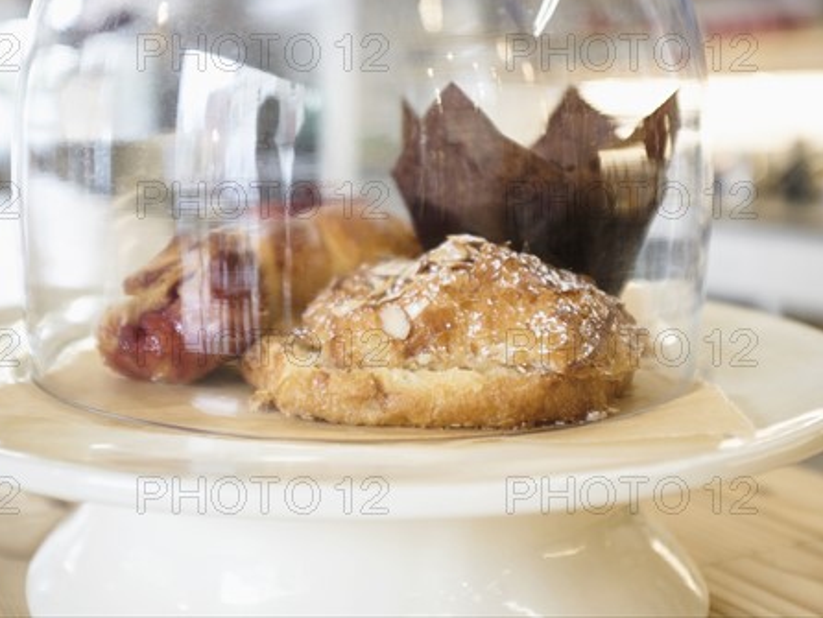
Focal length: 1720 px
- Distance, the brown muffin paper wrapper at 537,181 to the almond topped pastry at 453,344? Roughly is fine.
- 87 mm
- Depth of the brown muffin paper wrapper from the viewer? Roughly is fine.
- 579 mm
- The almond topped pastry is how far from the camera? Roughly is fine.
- 518 mm
